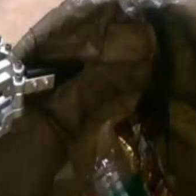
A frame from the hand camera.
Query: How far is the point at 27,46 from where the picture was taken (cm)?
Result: 23 centimetres
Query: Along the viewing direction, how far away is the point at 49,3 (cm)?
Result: 137 centimetres
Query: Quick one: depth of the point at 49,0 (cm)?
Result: 139 centimetres
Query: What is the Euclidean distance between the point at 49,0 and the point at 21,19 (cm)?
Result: 16 centimetres
